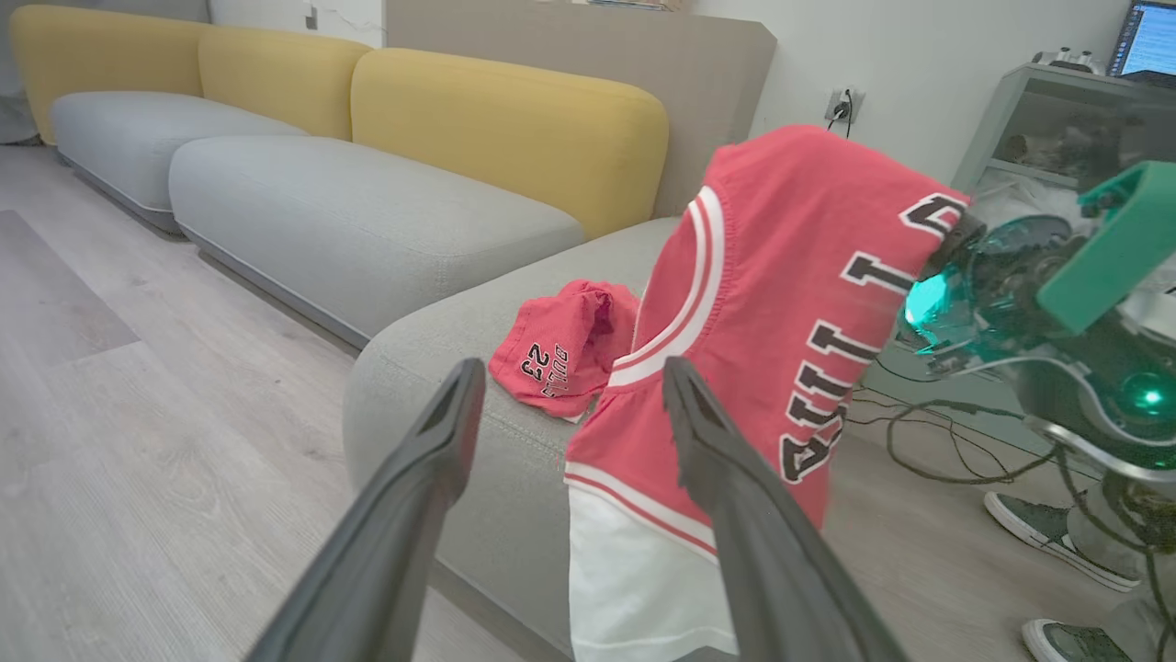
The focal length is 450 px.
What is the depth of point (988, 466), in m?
1.071
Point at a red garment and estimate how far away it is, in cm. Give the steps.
Pixel: (570, 336)
Opposite edges: (530, 405), (601, 283)
Span in pixels = √((601 − 530)² + (405 − 283)²) = 141 px
Actual span ≈ 14.0 cm
Distance = focal length × actual span ÷ span in pixels = 450 × 14.0 ÷ 141 = 44.7 cm
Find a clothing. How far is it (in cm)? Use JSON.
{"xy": [761, 231], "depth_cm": 21.8}
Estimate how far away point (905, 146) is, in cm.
127.7
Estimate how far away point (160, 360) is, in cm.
90.7
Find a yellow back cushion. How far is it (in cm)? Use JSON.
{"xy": [553, 134], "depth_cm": 124.4}
